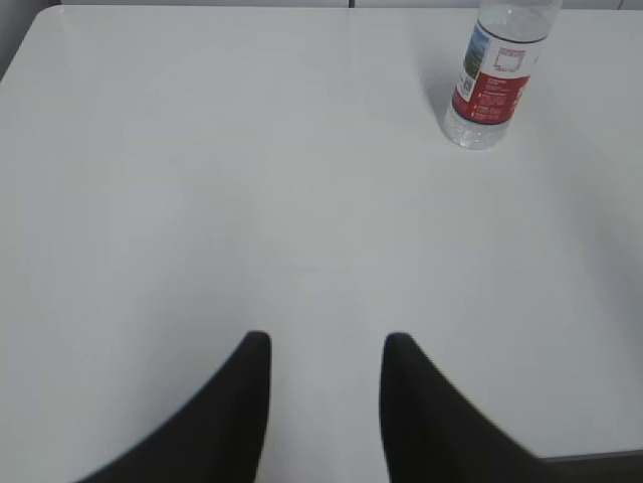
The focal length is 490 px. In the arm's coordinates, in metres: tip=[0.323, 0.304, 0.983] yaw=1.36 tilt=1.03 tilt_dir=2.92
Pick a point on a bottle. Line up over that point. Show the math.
Bottle: at (512, 29)
Where the gripper would land: below the picture
Offset right in the picture ≈ 0.149 m
Offset up in the picture ≈ 0.323 m
Picture right, in the arm's axes = (cos(yaw), sin(yaw)) = (cos(1.36), sin(1.36)) = (0.209, 0.978)
Picture up, in the arm's axes = (-sin(yaw), cos(yaw)) = (-0.978, 0.209)
Move = offset right × picture right + offset up × picture up = 0.149 × (0.209, 0.978) + 0.323 × (-0.978, 0.209) = (-0.285, 0.213) m
Goal = tip + move = (0.323, 0.304) + (-0.285, 0.213) = (0.038, 0.517) m
Length of the move = √((-0.285)² + 0.213²) = 0.356 m
Lined up before moving (within 0.02 m)? 0.356 ≥ 0.02, so no
